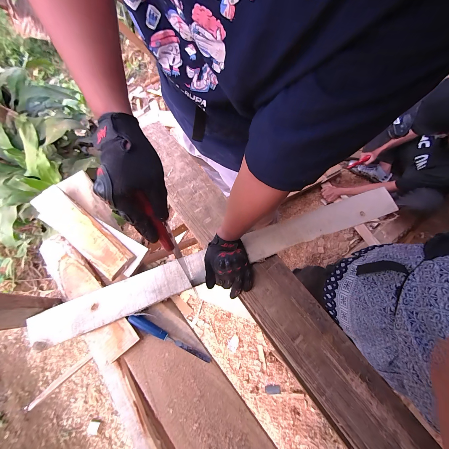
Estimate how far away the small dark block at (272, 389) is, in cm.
106.9
